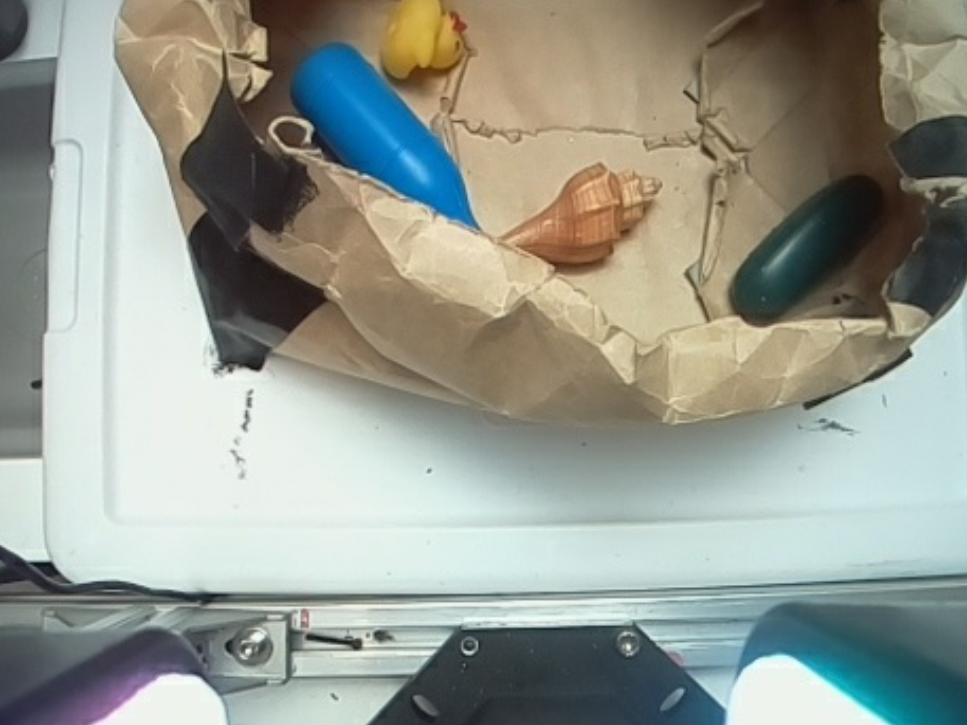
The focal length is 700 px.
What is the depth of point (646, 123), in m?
0.28
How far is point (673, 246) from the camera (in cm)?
28.0
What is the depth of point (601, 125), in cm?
28.4
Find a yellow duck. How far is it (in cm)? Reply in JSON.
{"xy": [434, 49], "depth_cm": 27.6}
